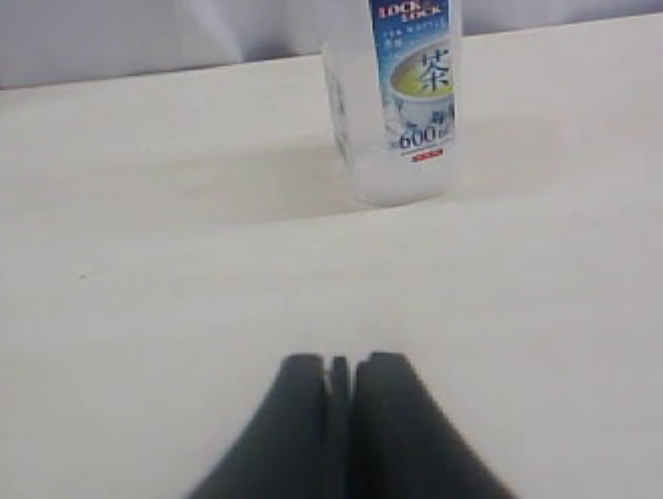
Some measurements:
3D distance between the bottle located at column 393, row 21 and the surface at column 91, row 249 - 7.6in.
camera-to-bottle located at column 393, row 21 distance - 17.7in.
camera depth of the surface at column 385, row 331 - 16.8in.
the surface at column 603, row 329 vs the surface at column 39, row 297 nearer - The surface at column 603, row 329.
d(the surface at column 377, row 277, the surface at column 39, row 297) - 6.4in.
d(the surface at column 603, row 329, the surface at column 233, row 405) - 6.2in.
depth margin the surface at column 27, row 71 over the surface at column 233, row 405 - 11.0in.
depth to the surface at column 377, row 277 - 18.1in.
